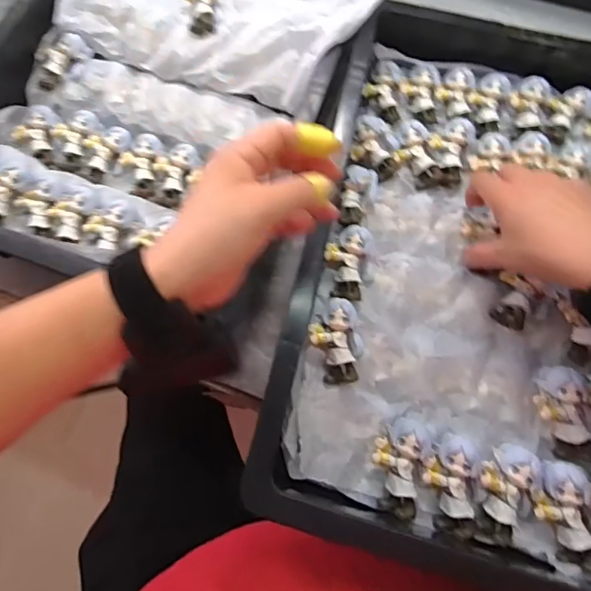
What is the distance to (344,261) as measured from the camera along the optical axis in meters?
0.420

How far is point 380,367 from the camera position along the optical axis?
0.421 m

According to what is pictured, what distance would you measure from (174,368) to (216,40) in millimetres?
326

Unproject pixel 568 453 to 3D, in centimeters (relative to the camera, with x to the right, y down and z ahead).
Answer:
(19.1, 10.6, 40.6)

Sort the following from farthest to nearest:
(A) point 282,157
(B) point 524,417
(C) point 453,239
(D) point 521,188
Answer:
1. (C) point 453,239
2. (B) point 524,417
3. (D) point 521,188
4. (A) point 282,157

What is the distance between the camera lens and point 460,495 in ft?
1.248

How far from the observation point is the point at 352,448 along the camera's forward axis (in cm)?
40.1

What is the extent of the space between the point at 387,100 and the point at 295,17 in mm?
120

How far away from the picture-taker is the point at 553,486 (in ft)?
1.267

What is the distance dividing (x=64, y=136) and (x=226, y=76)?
0.168 metres

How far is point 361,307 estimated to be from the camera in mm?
426

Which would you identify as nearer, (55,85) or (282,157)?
(282,157)

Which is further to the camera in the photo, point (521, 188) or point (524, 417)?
point (524, 417)

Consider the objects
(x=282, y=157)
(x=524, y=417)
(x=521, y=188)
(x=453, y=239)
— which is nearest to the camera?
(x=282, y=157)

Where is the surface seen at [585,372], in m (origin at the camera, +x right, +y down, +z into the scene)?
(0.219, 0.052, 0.427)

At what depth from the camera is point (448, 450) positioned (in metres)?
0.384

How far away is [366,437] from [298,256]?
14.3 centimetres

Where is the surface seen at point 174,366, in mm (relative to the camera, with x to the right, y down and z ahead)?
(-74, 39, 304)

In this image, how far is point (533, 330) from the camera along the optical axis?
433mm

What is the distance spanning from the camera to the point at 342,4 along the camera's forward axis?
0.427 m

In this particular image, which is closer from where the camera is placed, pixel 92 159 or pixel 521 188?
pixel 521 188

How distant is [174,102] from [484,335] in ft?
1.142

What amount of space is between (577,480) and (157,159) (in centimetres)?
40.8
